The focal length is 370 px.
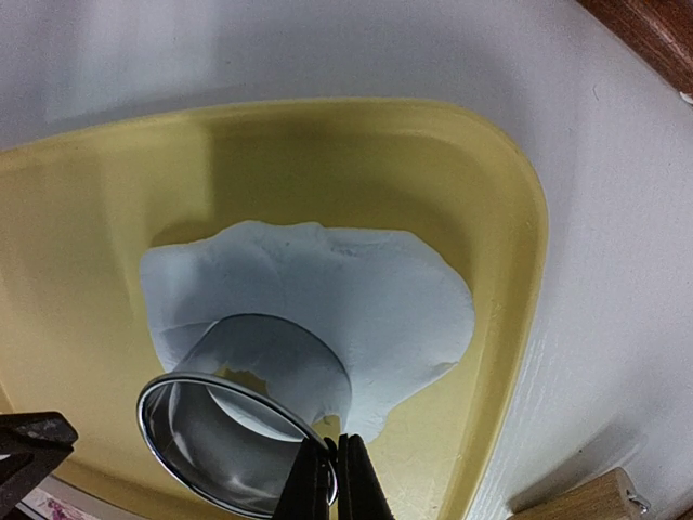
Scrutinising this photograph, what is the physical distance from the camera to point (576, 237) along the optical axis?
0.098 metres

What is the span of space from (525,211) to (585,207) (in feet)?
0.068

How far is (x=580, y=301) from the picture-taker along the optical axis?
10.5 centimetres

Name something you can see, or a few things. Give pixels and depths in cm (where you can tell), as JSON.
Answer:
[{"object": "white dough sheet", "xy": [357, 286], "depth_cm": 10.2}, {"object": "metal ring cutter", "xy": [244, 416]}]

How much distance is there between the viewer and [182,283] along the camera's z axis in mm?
107

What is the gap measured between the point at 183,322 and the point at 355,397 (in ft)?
0.198

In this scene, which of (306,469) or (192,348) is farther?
(192,348)

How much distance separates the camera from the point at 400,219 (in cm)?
10.4

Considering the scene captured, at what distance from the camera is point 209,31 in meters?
0.095

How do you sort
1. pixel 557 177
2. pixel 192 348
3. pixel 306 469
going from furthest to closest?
pixel 192 348
pixel 557 177
pixel 306 469

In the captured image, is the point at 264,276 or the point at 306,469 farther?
the point at 264,276

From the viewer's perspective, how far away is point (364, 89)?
95mm

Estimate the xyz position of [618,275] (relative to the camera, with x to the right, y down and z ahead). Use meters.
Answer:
(0.092, 0.005, 0.099)

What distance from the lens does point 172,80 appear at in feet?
0.333

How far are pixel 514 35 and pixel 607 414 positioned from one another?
0.144 m

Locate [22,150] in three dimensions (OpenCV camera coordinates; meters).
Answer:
(-0.138, -0.049, 0.117)

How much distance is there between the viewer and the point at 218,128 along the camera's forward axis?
103mm
